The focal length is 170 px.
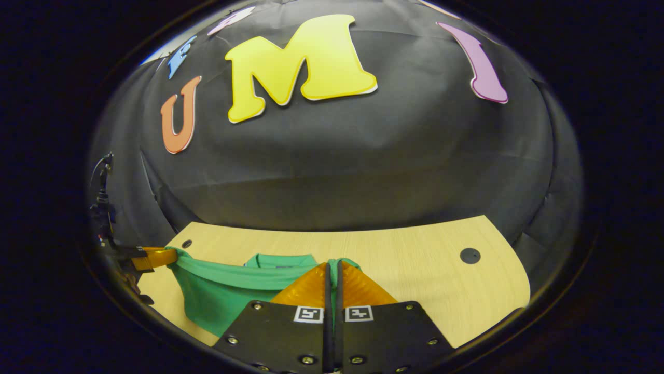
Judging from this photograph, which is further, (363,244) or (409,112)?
(363,244)

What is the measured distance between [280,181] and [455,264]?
43.9 centimetres

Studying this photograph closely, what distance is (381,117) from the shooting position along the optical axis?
0.904 ft

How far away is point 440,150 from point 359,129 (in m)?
0.17

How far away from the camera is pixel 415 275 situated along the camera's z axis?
0.25 m

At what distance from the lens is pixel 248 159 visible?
14.01 inches

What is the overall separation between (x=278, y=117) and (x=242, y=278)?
0.34 meters

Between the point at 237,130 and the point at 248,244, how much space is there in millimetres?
339

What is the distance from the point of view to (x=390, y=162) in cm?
31.4

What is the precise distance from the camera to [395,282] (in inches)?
9.76

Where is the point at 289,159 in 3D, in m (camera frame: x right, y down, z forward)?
(-0.093, -0.076, 0.341)

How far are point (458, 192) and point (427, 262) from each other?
0.667 ft

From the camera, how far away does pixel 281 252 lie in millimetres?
362

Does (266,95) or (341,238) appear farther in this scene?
(341,238)

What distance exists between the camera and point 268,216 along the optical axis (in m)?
0.43

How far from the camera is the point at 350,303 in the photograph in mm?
76

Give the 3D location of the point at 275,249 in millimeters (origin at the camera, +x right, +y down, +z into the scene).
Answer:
(-143, 162, 373)

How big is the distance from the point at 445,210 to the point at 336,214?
0.28 m

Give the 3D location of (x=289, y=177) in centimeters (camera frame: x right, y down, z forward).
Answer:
(-9.8, -3.4, 36.1)

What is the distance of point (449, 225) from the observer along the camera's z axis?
1.131 feet

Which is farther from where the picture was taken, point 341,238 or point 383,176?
point 341,238
